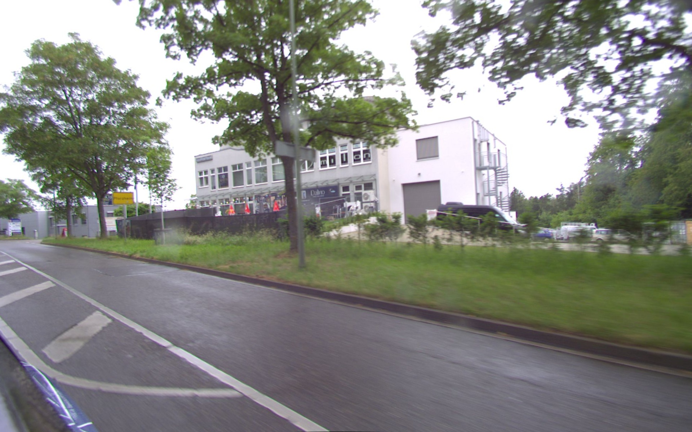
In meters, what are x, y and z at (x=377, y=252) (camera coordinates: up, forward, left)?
(-1.15, 11.29, -1.17)

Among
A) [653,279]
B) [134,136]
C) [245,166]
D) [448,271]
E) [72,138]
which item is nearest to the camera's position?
[653,279]

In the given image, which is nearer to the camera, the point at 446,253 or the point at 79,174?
the point at 446,253

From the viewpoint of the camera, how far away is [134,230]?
3283 cm

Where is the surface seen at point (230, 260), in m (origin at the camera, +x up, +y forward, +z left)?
(-1.42, 11.49, 3.52)

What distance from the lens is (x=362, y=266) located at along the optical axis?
896 centimetres

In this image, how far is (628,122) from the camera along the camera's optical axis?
956 cm

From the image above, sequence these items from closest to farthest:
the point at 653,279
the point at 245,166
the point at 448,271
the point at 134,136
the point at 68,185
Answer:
the point at 653,279
the point at 448,271
the point at 134,136
the point at 68,185
the point at 245,166

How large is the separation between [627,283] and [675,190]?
165 feet

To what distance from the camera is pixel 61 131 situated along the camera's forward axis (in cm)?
2313

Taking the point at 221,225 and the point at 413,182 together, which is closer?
the point at 221,225

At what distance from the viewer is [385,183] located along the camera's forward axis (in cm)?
3094

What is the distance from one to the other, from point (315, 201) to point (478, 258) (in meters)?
25.3

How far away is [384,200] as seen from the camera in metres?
30.7

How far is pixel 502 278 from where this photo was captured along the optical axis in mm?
6678

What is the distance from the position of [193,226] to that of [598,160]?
228ft

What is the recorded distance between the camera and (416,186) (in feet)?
101

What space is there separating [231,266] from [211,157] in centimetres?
3478

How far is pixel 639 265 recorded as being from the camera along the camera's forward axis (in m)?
6.36

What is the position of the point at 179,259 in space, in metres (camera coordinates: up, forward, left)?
(-1.50, 12.45, 5.58)

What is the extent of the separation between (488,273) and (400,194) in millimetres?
23963

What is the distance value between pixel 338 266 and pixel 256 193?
1184 inches

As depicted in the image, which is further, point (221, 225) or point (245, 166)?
point (245, 166)
